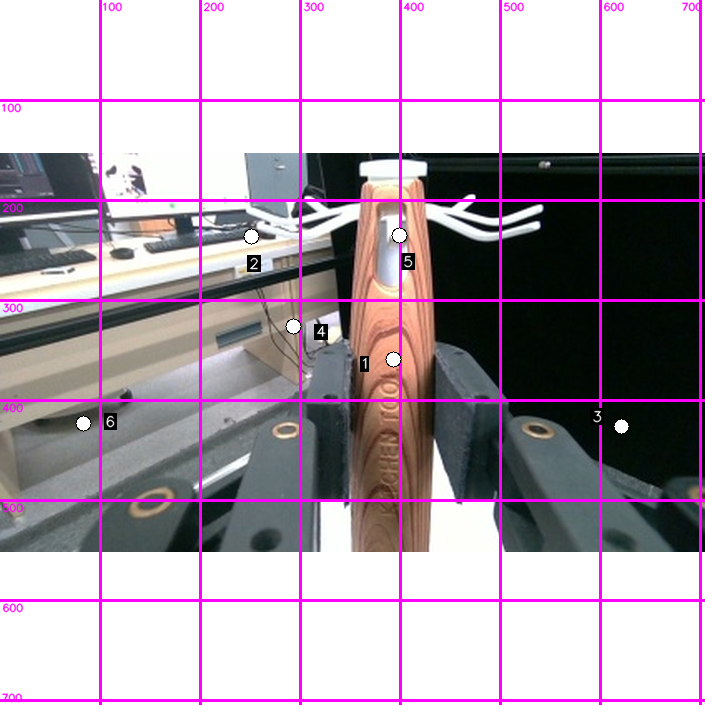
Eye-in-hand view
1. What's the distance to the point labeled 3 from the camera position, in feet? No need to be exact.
approx. 4 ft
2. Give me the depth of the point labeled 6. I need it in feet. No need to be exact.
approx. 5 ft
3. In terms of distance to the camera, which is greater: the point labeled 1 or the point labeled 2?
the point labeled 2
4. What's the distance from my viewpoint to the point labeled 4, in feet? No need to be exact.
approx. 6 ft
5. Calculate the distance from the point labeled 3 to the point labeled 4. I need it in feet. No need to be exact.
approx. 4 ft
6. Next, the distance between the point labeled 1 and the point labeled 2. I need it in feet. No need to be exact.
approx. 5 ft
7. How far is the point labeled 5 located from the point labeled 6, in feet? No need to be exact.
approx. 7 ft
